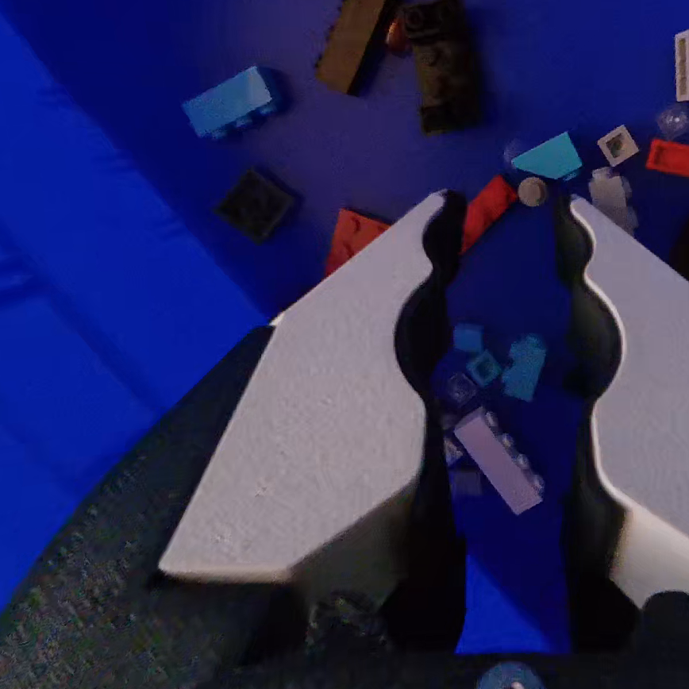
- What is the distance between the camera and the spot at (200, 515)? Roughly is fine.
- approx. 8 centimeters
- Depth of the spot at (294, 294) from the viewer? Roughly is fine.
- approx. 20 centimeters
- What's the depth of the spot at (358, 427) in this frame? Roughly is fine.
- approx. 8 centimeters
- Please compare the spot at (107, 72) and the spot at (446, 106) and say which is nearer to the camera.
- the spot at (446, 106)
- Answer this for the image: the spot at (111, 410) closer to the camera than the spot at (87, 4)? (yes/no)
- yes
